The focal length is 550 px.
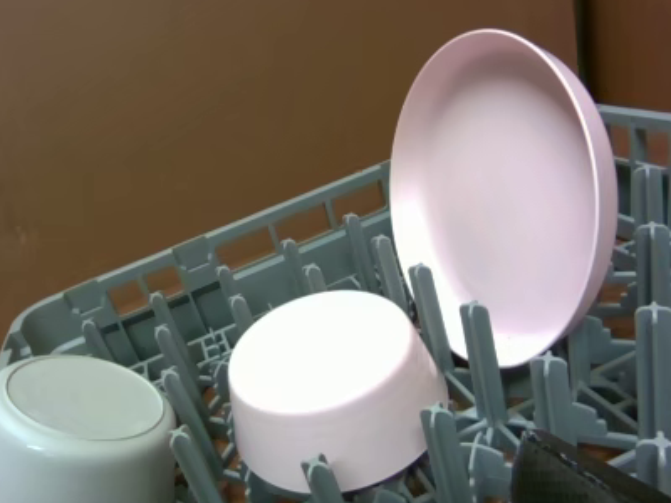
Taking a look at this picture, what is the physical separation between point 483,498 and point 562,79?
7.46 inches

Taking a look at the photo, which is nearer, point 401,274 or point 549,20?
point 401,274

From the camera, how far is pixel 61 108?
50.8 centimetres

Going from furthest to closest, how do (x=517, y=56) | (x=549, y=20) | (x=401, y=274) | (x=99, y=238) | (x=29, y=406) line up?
(x=549, y=20), (x=99, y=238), (x=401, y=274), (x=517, y=56), (x=29, y=406)

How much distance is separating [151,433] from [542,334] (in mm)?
199

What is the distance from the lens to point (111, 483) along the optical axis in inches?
8.90

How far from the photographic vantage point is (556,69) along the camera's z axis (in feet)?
0.843

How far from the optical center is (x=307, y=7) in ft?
1.813

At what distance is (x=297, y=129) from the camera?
59.5 cm

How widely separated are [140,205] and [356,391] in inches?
15.92

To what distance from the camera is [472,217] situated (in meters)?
0.354

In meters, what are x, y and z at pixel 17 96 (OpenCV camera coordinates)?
(-0.310, -0.153, 0.491)

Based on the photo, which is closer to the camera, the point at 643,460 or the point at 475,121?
the point at 643,460

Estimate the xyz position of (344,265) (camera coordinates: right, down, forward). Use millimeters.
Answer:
(6, 12, 464)

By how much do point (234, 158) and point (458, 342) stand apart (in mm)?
340

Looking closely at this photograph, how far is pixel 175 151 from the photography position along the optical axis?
560mm

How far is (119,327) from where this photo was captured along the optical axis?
0.422 m

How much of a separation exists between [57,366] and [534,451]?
0.257 meters

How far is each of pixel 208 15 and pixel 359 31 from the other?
0.518ft

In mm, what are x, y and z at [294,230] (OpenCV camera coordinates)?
(-37, -18, 473)

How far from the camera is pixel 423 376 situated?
0.275 metres

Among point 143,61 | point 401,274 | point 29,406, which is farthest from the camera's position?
point 143,61

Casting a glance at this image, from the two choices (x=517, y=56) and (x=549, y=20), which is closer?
(x=517, y=56)
